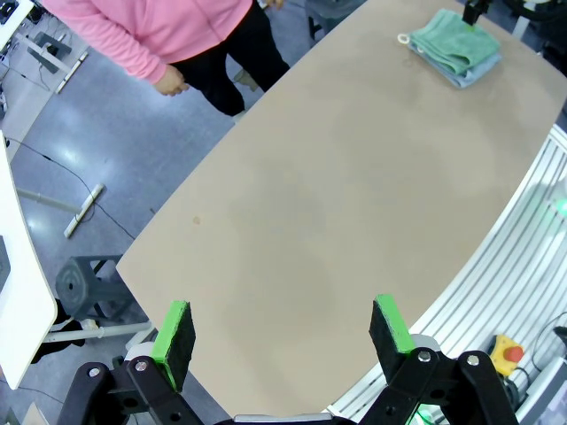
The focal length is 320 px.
If you measured from the camera, would the point at (363, 279) or the point at (27, 142) be closer?
Answer: The point at (363, 279)
At what distance from the camera does the point at (452, 154) appear? Roughly is fine.
Answer: 0.6 meters
From where the camera is, is the point at (100, 150) the more distant one compared to the point at (42, 13)? Write 1 for yes and 0 for no.
Answer: 0
Depth reading at the point at (342, 345)? Roughly is fine.
Answer: 0.6 meters
What's the z-distance of the point at (325, 27) from the camera? Roughly is fine.
Answer: 1.4 meters
What's the 3D distance the point at (42, 13) to the point at (452, 154)? Roughly is fine.
Answer: 4.9 meters
